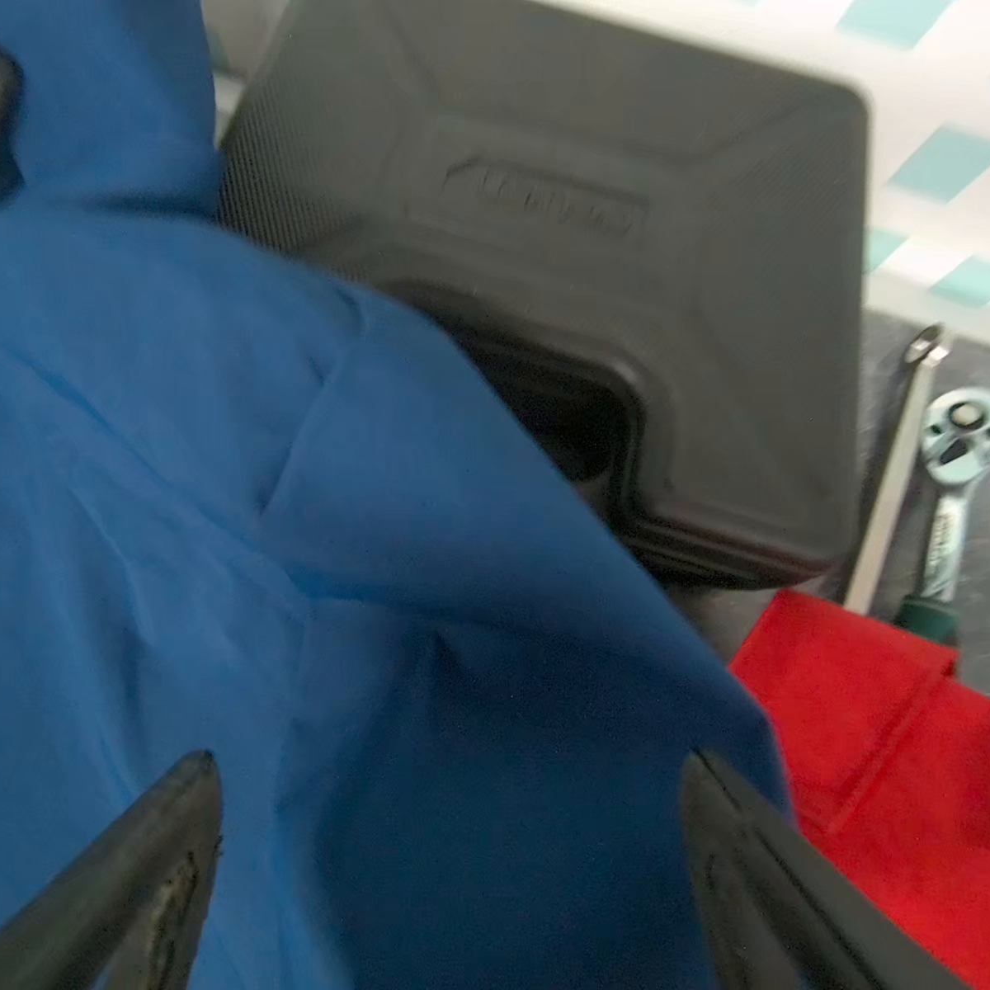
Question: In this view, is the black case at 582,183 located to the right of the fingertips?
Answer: yes

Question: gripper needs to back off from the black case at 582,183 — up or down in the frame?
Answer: down

